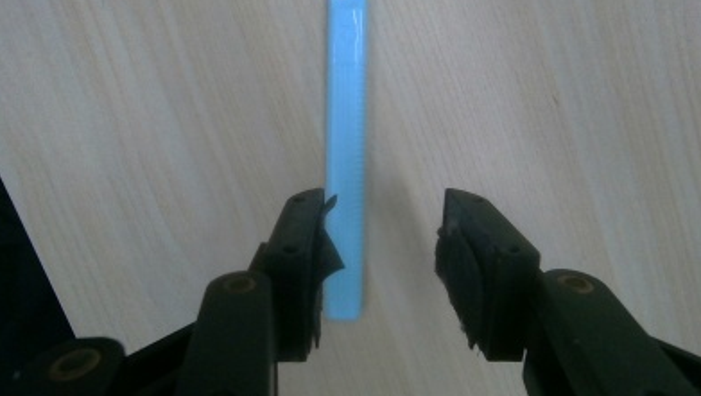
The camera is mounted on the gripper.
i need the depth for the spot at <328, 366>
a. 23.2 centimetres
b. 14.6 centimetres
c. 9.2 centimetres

b. 14.6 centimetres

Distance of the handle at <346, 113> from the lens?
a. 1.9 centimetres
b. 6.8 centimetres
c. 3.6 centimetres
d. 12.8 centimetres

d. 12.8 centimetres

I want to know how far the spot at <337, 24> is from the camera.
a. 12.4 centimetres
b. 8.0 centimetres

a. 12.4 centimetres

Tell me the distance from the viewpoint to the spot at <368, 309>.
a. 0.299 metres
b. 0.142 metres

b. 0.142 metres

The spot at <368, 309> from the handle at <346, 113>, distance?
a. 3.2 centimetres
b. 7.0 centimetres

b. 7.0 centimetres

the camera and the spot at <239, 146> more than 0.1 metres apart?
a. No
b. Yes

b. Yes

